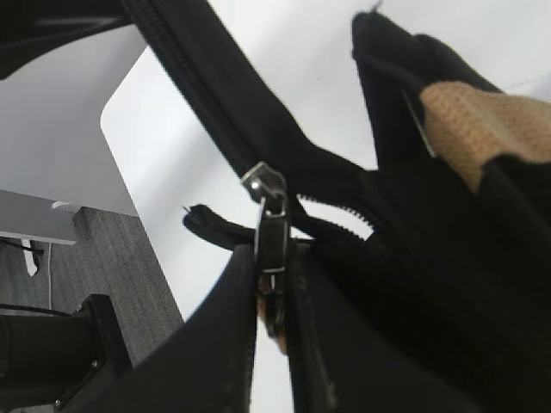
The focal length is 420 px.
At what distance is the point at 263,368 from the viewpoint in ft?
1.157

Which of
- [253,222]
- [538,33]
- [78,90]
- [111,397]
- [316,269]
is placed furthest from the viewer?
[78,90]

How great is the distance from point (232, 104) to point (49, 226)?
210.2cm

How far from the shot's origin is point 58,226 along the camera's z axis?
1.977 metres

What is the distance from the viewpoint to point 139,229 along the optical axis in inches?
66.92

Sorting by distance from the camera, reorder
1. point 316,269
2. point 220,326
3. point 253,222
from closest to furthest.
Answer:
point 220,326, point 316,269, point 253,222

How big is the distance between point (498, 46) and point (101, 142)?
0.804 meters

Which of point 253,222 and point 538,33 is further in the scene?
point 253,222

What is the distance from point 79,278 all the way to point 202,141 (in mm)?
1697

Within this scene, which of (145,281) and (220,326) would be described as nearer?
(220,326)

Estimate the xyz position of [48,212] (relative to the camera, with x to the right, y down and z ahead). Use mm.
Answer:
(-1065, 99, 1982)

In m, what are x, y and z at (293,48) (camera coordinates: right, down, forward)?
(0.015, -0.137, 0.409)

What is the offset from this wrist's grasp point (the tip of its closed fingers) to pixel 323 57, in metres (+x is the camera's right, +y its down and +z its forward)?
(0.043, -0.147, 0.264)

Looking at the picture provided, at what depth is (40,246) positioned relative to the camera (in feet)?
7.100

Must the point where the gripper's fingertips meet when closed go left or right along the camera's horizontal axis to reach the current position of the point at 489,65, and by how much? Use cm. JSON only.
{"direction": "right", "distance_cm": 14.9}

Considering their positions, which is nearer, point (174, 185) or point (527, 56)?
point (527, 56)

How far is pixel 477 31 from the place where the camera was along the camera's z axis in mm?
307

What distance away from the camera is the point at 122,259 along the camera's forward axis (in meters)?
1.724

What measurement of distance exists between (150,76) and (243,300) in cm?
51.8

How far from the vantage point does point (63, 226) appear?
1991 mm

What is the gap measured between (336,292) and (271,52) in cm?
37.2

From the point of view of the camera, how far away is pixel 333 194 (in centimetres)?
12.4

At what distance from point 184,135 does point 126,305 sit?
4.466ft

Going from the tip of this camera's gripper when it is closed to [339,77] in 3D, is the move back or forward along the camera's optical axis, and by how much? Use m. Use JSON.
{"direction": "forward", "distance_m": 0.248}

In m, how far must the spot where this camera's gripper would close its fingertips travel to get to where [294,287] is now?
0.027

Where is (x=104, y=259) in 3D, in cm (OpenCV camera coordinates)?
(-73.4, 29.2, 180.5)

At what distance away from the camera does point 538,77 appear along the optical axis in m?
0.276
